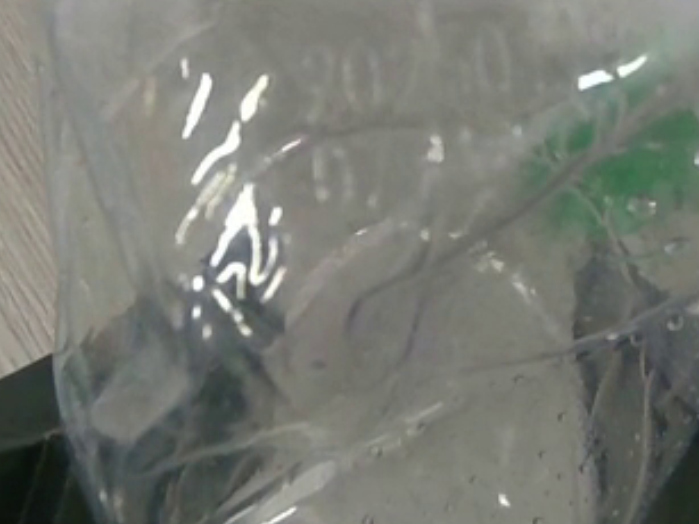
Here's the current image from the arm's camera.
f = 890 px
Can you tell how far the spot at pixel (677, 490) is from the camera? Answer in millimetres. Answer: 85 mm
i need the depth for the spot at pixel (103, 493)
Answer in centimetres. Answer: 8.2 cm
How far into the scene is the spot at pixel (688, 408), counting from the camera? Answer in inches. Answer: 3.2 in
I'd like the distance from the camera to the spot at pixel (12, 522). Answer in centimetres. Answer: 6.6 cm
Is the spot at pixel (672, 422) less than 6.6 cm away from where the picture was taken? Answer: no
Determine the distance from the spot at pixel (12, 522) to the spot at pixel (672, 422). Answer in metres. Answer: 0.058 m
